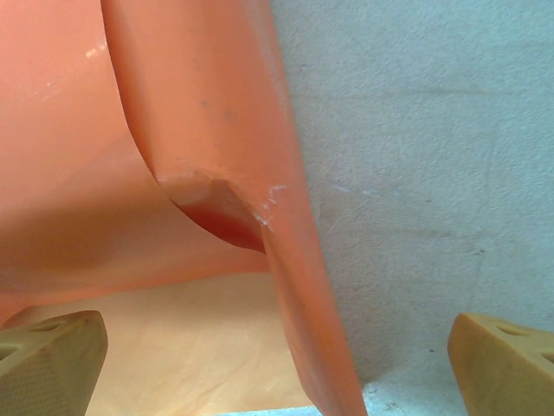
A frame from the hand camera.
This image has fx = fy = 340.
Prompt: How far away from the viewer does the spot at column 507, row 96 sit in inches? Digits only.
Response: 3.9

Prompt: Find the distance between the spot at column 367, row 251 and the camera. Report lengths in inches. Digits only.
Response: 4.4

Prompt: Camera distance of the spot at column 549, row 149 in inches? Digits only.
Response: 3.8

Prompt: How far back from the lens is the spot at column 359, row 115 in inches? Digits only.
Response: 4.4

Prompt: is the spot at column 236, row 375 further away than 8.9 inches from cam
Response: no

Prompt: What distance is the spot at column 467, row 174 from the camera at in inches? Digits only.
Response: 4.1

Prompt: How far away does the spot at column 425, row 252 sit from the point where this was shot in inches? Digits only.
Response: 4.2

